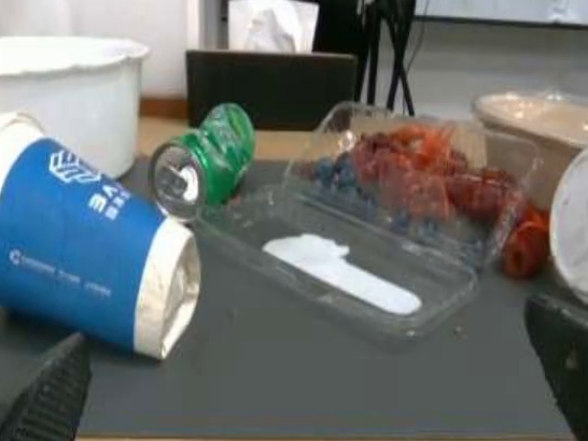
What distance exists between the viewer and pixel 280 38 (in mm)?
754

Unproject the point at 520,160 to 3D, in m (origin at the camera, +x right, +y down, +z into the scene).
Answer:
(0.173, -0.033, 0.418)

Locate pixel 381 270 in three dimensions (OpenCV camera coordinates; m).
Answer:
(0.063, 0.028, 0.385)

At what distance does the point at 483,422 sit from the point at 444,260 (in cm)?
13.6

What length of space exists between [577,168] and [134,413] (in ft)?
1.011

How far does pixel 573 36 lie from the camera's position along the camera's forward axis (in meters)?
2.902

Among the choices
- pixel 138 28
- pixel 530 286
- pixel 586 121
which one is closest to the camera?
pixel 530 286

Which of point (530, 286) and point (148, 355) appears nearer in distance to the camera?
point (148, 355)

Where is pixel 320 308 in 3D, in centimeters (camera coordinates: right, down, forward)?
(1.6, 4.3, 33.6)

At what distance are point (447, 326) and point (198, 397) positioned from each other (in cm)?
16.2

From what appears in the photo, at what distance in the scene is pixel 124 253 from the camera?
0.261 meters

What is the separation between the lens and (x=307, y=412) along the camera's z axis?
25.1 cm

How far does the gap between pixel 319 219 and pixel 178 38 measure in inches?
16.88

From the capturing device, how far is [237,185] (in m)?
0.521

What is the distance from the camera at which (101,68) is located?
1.479 feet

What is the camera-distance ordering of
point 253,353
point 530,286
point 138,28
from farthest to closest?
point 138,28
point 530,286
point 253,353

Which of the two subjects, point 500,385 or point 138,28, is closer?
point 500,385

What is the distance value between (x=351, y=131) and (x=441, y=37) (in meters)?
2.490

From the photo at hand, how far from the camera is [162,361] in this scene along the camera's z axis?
276 millimetres

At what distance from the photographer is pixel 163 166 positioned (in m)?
0.423

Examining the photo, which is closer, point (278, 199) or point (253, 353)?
point (253, 353)

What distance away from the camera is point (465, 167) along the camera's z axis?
454 mm

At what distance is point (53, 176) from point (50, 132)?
0.193 m
